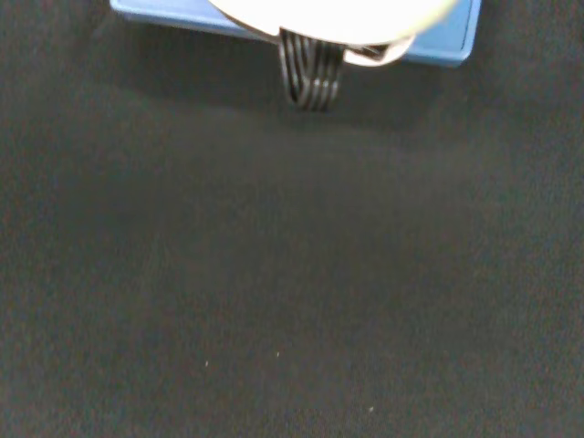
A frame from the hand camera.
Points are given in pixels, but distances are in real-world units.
I'd like to know the distance between the spot at (499, 105) and the spot at (511, 176). No need to be exact. Spell it out. Answer: Four centimetres
If I'm looking through this camera, how far away is the spot at (511, 176)? No need to be exact. Spell it out. Answer: Twenty-six centimetres
Please verify whether the lens is less than 20 centimetres from the spot at (479, 140). Answer: No
Tell me the distance between the camera and the spot at (51, 259). No need to be exact. Spell it out. Answer: Twenty-five centimetres
Not the pixel distance, the real one: how far is the spot at (479, 140) from the spot at (25, 258)? No need to be exact. Spell it out. Answer: Twenty-one centimetres
The spot at (440, 162) is how far from the camera? No need to be exact. Spell it out. Answer: Twenty-six centimetres
Say how far the spot at (440, 162) is from the spot at (51, 259). No need to be exact. Spell it out. Answer: Eighteen centimetres
